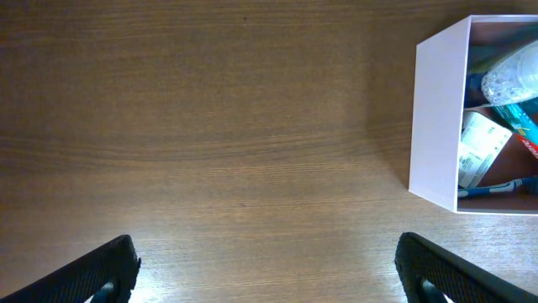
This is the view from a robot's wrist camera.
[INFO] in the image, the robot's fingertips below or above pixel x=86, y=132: Below
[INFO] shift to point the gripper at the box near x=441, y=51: Right: 185 millimeters and up: 41 millimeters
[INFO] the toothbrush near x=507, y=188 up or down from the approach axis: Down
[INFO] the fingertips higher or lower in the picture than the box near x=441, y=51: Lower
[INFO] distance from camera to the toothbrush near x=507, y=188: 335 millimeters
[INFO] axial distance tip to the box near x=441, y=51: 240 millimeters
